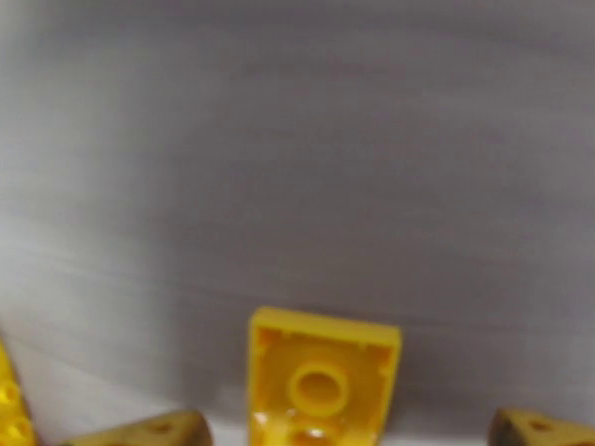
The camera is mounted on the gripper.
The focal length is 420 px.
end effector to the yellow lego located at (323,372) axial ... 6 mm
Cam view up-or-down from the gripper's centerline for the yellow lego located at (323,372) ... up
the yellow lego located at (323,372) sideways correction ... left by 9 mm
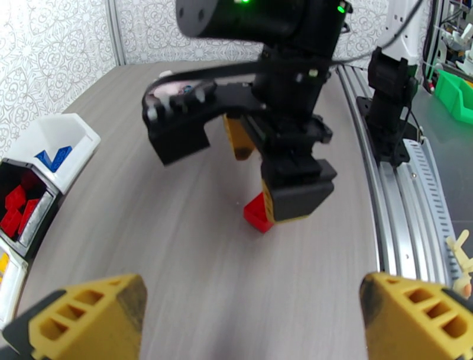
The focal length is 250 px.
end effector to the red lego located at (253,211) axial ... 160 mm
